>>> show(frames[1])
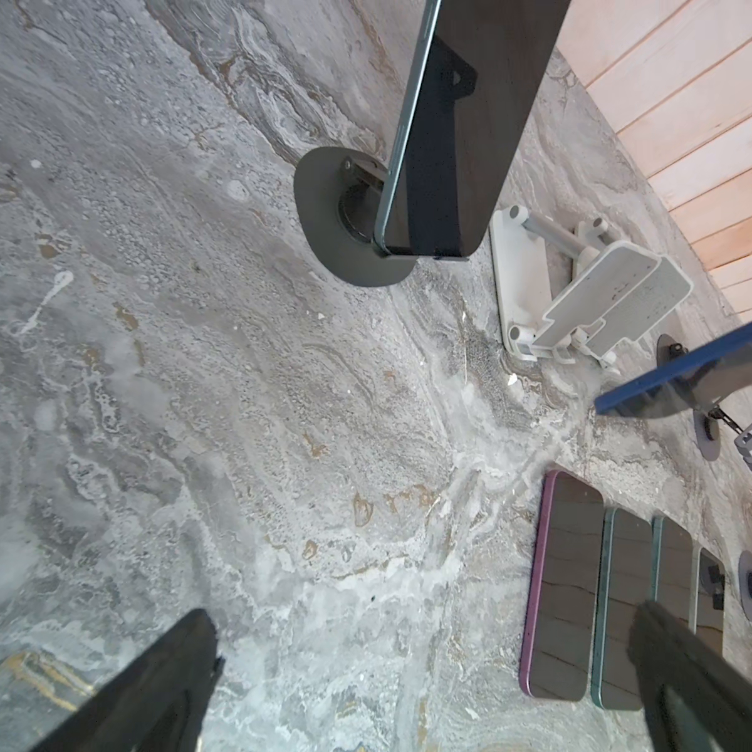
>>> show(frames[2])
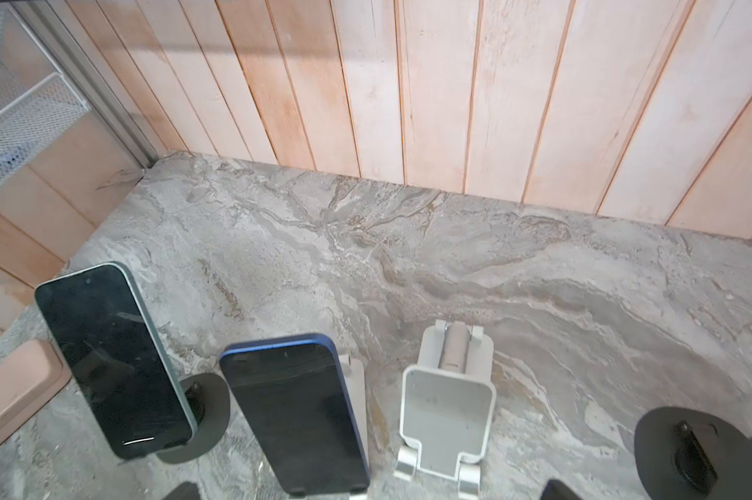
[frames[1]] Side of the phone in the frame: right.
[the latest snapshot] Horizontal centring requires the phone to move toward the right.
